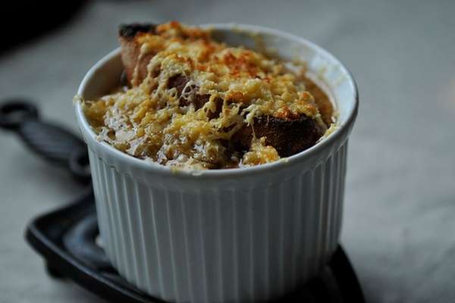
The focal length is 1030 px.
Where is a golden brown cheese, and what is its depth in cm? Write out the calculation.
Location: (202, 126)
Edges: (84, 110), (325, 95)
Size in the image = √((325 − 84)² + (110 − 95)²) = 241 px
Actual size ≈ 8.7 cm
Distance from the camera = focal length × actual size / size in the image = 1030 × 8.7 / 241 = 37.2 cm
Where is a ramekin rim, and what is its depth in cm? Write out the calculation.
Location: (223, 173)
Edges: (84, 134), (357, 104)
Size in the image = √((357 − 84)² + (134 − 104)²) = 275 px
Actual size ≈ 9.3 cm
Distance from the camera = focal length × actual size / size in the image = 1030 × 9.3 / 275 = 34.8 cm
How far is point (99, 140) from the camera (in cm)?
36.2
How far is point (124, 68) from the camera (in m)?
0.410
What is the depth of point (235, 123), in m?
0.364
